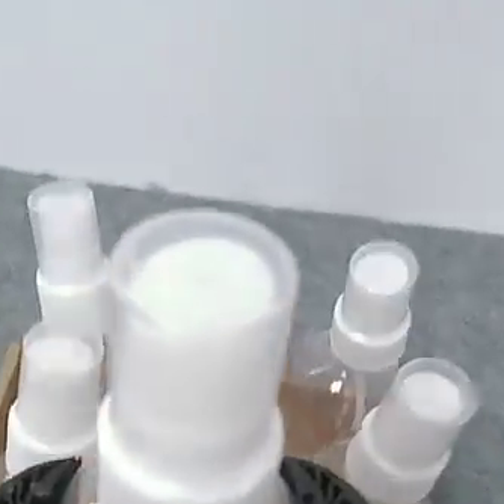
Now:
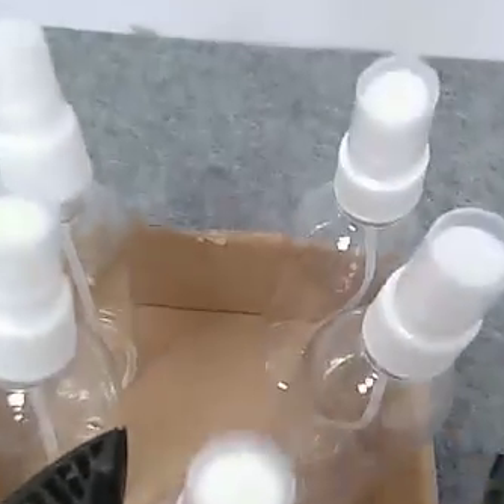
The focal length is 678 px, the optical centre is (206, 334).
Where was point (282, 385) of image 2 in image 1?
out of view
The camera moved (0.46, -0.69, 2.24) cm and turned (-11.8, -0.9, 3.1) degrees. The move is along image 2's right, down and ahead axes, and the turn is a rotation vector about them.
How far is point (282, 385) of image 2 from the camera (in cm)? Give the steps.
Same point in image 1: out of view, so can't triangulate
Depth by eye ≈ 27.0 cm
